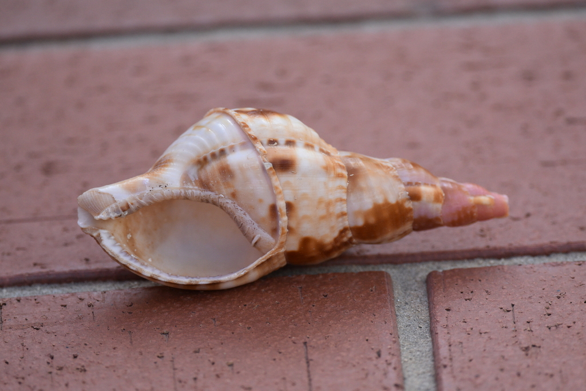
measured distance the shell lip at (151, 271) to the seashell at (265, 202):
3.6 cm
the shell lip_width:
2.5 cm
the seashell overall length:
11.8 cm
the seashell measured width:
4.5 cm
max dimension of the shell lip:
5.7 cm
